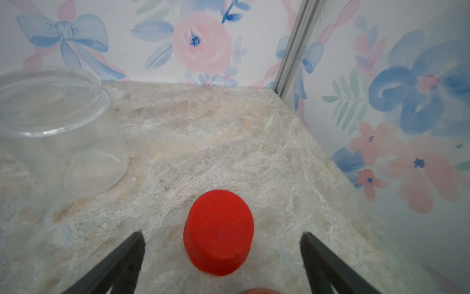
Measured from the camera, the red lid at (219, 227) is 6 inches away.
